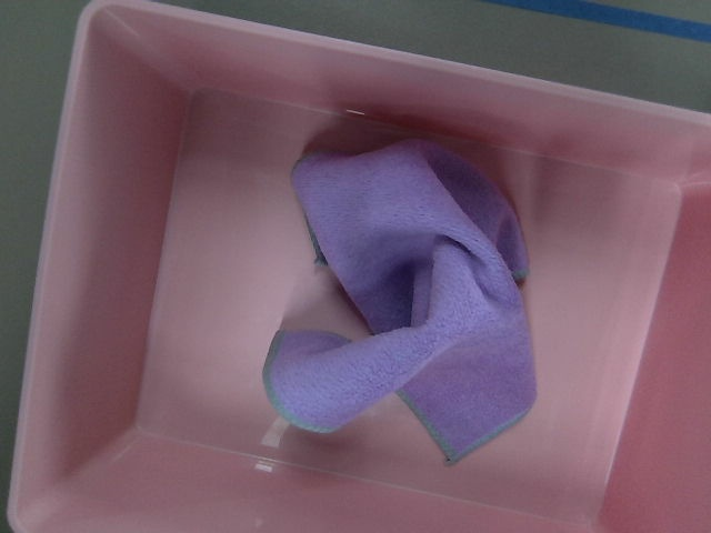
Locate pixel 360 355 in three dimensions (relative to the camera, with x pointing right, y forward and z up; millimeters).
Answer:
(1, 209, -37)

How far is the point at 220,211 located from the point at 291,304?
72 mm

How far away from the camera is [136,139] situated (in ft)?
0.866

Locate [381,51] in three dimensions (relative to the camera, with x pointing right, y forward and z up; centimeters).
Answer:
(1.0, 20.7, 8.6)

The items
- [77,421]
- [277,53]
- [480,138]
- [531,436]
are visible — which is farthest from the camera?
[531,436]

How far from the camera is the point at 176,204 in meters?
0.314

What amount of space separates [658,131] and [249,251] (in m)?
0.223

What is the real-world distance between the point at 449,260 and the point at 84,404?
0.663 feet

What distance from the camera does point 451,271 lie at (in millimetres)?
232

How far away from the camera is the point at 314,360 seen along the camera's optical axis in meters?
0.220

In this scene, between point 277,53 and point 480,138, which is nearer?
point 277,53

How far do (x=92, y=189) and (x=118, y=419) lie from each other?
147 millimetres

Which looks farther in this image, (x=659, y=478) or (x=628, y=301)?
(x=628, y=301)

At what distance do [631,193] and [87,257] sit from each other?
0.301 m

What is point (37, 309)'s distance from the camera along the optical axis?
0.222 m

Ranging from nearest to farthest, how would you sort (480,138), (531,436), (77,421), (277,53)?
(277,53) → (77,421) → (480,138) → (531,436)

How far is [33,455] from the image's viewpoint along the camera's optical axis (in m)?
0.236

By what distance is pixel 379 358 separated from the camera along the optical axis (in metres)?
0.206

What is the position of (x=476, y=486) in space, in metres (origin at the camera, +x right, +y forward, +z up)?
(0.075, 0.324, -0.140)

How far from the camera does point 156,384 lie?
324mm

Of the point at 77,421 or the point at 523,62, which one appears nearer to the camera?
the point at 77,421

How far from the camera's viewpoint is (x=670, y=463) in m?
0.275

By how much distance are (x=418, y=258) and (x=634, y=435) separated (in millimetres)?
181
